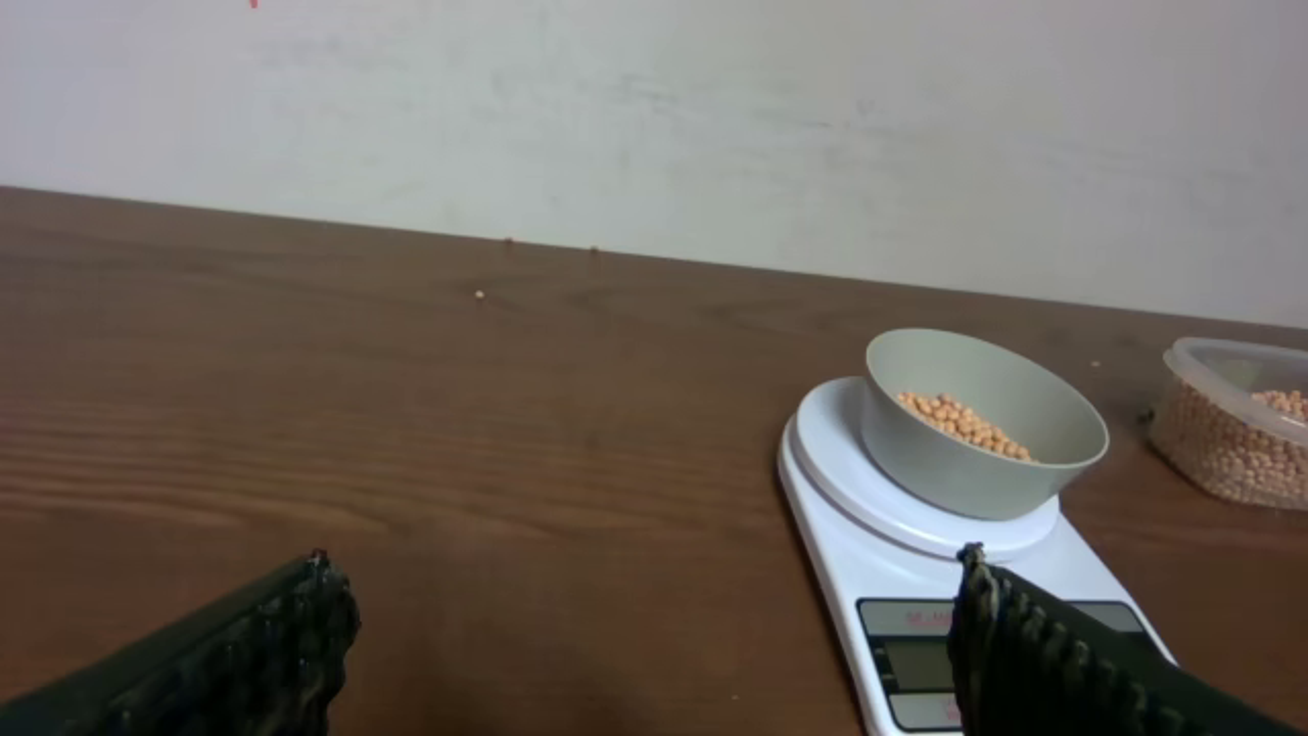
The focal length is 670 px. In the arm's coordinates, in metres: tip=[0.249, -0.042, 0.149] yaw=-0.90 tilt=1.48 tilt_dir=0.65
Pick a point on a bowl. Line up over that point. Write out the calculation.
Bowl: at (984, 483)
Going straight down, the gripper lands: below the image
Offset right in the image ≈ 0.163 m
Offset up in the image ≈ 0.163 m
Image right, in the arm's axes = (cos(yaw), sin(yaw)) = (cos(-0.90), sin(-0.90)) = (0.622, -0.783)
Image up, in the arm's axes = (-sin(yaw), cos(yaw)) = (0.783, 0.622)
Move = offset right · image right + offset up · image up = 0.163 · (0.622, -0.783) + 0.163 · (0.783, 0.622) = (0.229, -0.026) m
Target = tip + move = (0.249, -0.042) + (0.229, -0.026) = (0.478, -0.068) m
Distance to move = √(0.229² + (-0.026)²) = 0.230 m
Lined up before the move (within 0.02 m)? 0.230 ≥ 0.02, so no
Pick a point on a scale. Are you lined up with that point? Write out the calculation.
Scale: at (883, 540)
Going straight down, the gripper lands: below the image
Offset right in the image ≈ 0.130 m
Offset up in the image ≈ 0.162 m
Image right, in the arm's axes = (cos(yaw), sin(yaw)) = (cos(-0.90), sin(-0.90)) = (0.622, -0.783)
Image up, in the arm's axes = (-sin(yaw), cos(yaw)) = (0.783, 0.622)
Move = offset right · image right + offset up · image up = 0.130 · (0.622, -0.783) + 0.162 · (0.783, 0.622) = (0.208, -0.001) m
Target = tip + move = (0.249, -0.042) + (0.208, -0.001) = (0.457, -0.043) m
Distance to move = √(0.208² + (-0.001)²) = 0.208 m
Lined up (within 0.02 m)? 0.208 ≥ 0.02, so no
